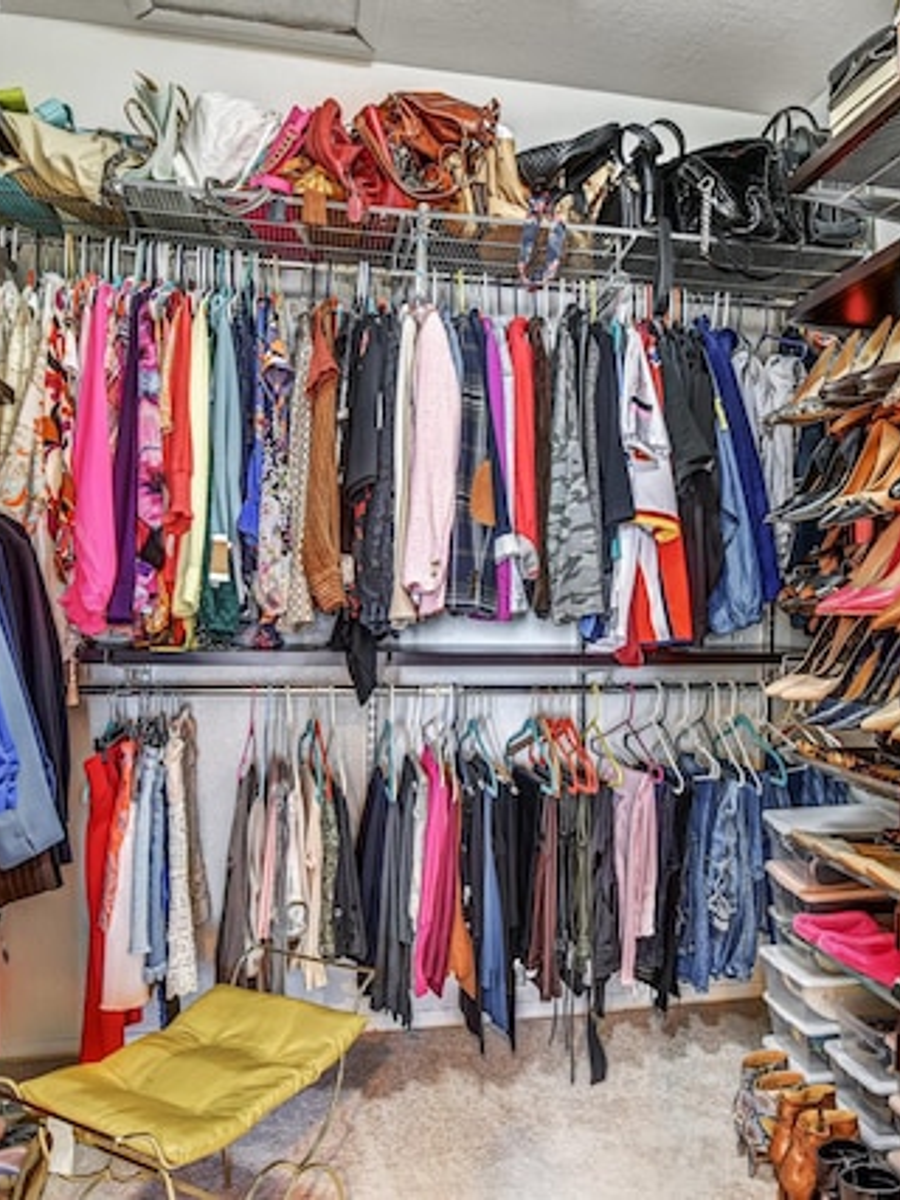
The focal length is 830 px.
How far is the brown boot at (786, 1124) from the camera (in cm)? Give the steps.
Opposite edges: (832, 1087), (767, 1154)
Real span across the line of sight ~ 20.7 cm
Span in pixels = sqrt((832 - 767)**2 + (1154 - 1087)**2) = 93 px
Depth = focal length * real span / span in pixels = 830 * 20.7 / 93 = 184.7 cm
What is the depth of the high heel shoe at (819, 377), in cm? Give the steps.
Opposite edges: (835, 334), (803, 424)
Real span across the line of sight ~ 21.3 cm
Span in pixels = sqrt((835 - 803)**2 + (424 - 334)**2) = 96 px
Depth = focal length * real span / span in pixels = 830 * 21.3 / 96 = 184.2 cm
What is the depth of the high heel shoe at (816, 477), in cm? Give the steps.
Opposite edges: (853, 428), (794, 524)
Real span across the line of sight ~ 26.7 cm
Span in pixels = sqrt((853 - 794)**2 + (524 - 428)**2) = 113 px
Depth = focal length * real span / span in pixels = 830 * 26.7 / 113 = 196.1 cm
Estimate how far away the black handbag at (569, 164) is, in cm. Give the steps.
Opposite edges: (515, 157), (620, 157)
Real span across the line of sight ~ 30.3 cm
Span in pixels = 620 - 515 = 105 px
Depth = focal length * real span / span in pixels = 830 * 30.3 / 105 = 239.5 cm
